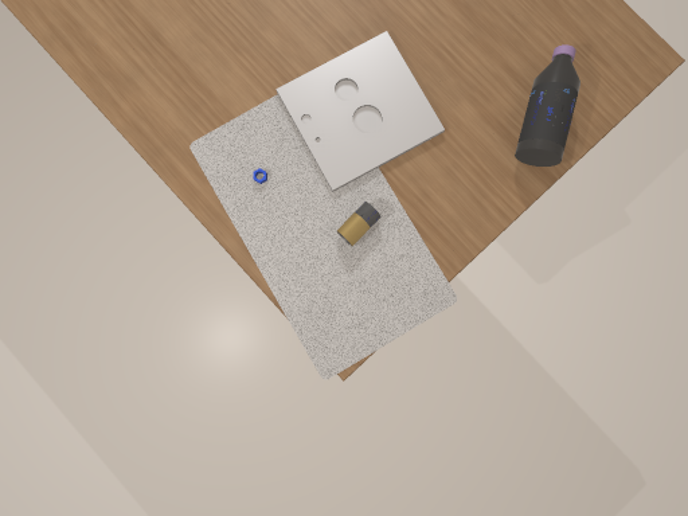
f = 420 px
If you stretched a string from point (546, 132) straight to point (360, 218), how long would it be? 11.2 inches
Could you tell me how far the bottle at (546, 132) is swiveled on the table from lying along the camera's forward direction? 16°
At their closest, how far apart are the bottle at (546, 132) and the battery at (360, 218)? 8.6 inches
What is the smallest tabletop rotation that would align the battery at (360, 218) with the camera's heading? 44°
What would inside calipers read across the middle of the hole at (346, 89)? 1.4 inches
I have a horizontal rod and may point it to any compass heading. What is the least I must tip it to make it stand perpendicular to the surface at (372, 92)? 90°
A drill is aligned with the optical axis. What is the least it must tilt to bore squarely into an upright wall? 85°
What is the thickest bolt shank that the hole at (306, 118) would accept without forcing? 0.6 inches
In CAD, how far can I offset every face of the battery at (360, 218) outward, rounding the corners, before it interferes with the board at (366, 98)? 1.6 inches
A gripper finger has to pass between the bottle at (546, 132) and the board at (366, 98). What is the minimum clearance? 4.2 inches
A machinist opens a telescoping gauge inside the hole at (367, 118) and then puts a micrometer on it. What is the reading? 1.8 inches
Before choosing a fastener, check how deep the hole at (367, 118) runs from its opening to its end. 0.2 inches
